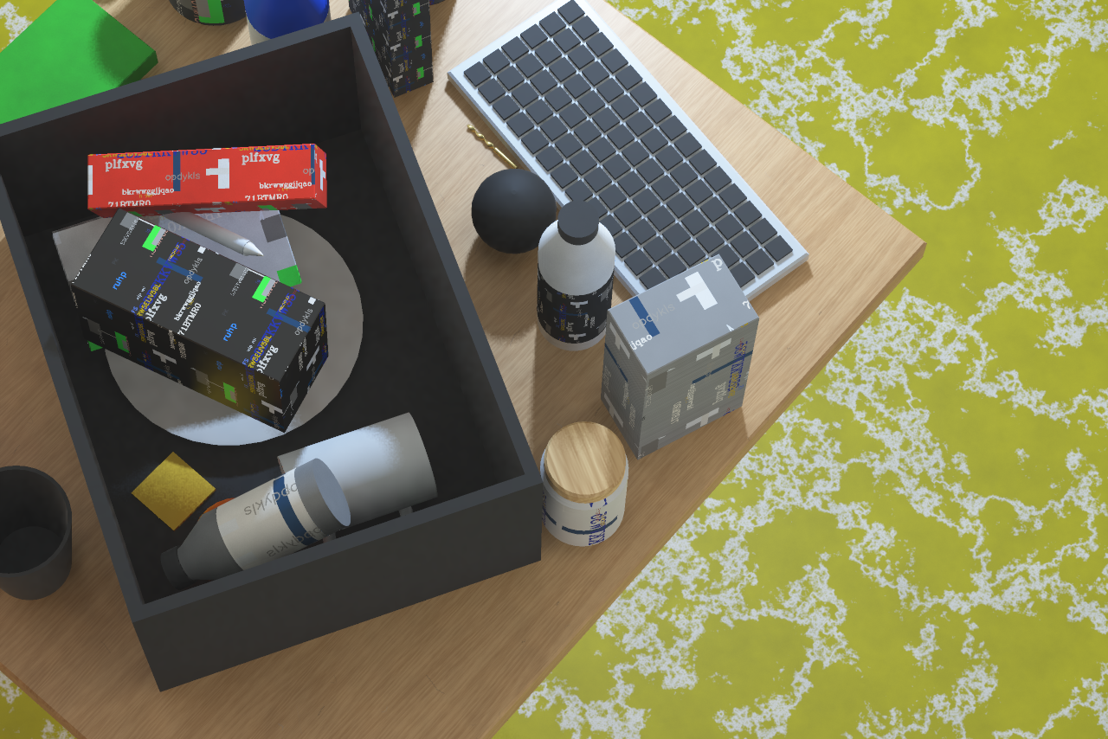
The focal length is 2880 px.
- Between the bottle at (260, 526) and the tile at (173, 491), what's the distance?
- 0.5 ft
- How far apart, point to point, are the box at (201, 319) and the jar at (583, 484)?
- 1.0 ft
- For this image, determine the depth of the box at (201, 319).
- 6.7 ft
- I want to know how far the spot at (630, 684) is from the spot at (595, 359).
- 2.6 ft
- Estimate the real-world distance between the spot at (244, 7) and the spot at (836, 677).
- 3.4 ft
